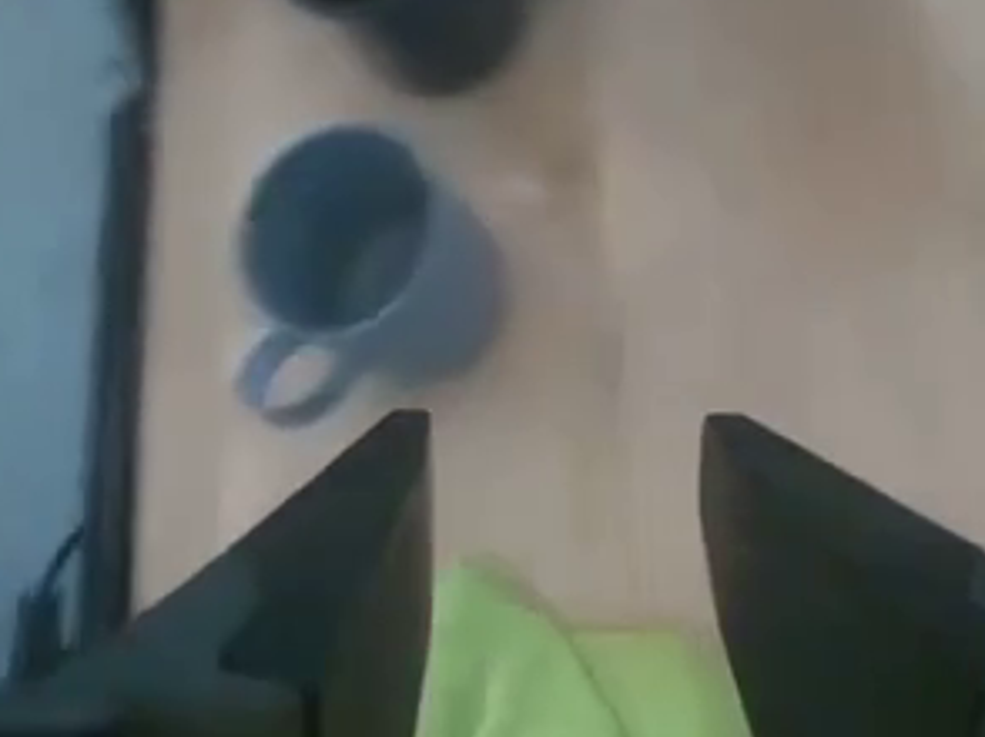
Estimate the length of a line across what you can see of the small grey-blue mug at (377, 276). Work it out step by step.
Physical size: about 10.3 cm
Opposite edges: (242, 276), (500, 276)
Apparent size = 500 - 242 = 258 px
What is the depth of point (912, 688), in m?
0.07
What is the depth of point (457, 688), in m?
0.41
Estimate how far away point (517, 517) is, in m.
0.44
